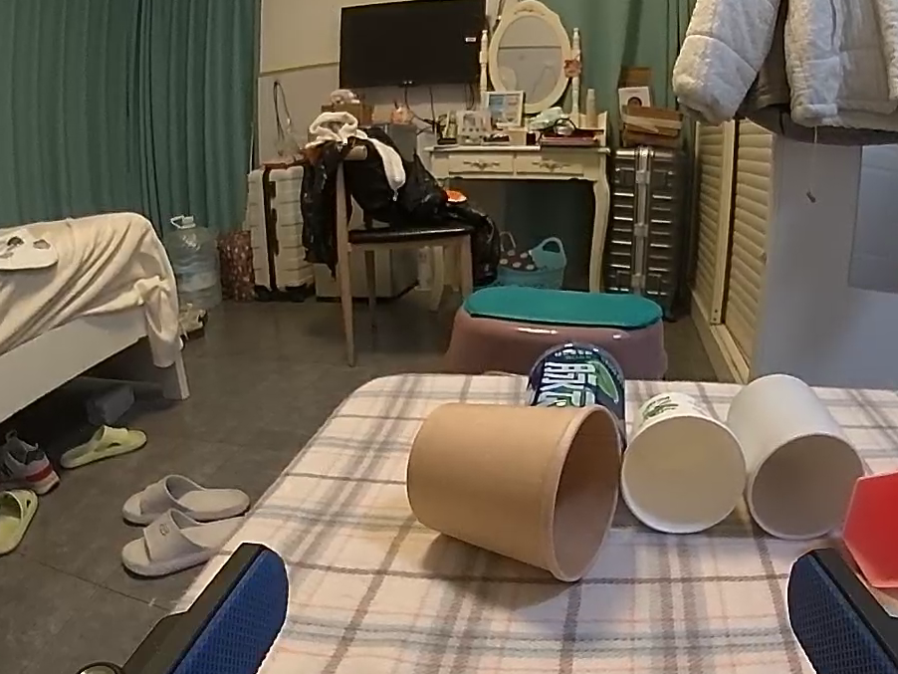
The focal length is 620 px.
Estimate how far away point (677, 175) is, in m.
2.31
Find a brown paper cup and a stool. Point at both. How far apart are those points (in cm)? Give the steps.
Brown paper cup: at (522, 484), depth ≈ 27.9 cm
Stool: at (506, 327), depth ≈ 88.9 cm
Offset across the image ≈ 12.7 cm
Depth offset = 88.9 - 27.9 = 61.0 cm
Distance = sqrt(offset across the image^2 + depth offset^2) = sqrt(12.7^2 + 61.0^2) = 62.3 cm
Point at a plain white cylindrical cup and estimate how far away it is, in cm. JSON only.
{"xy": [804, 470], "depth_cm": 31.4}
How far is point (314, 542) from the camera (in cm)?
32.3
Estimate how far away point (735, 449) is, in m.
0.32
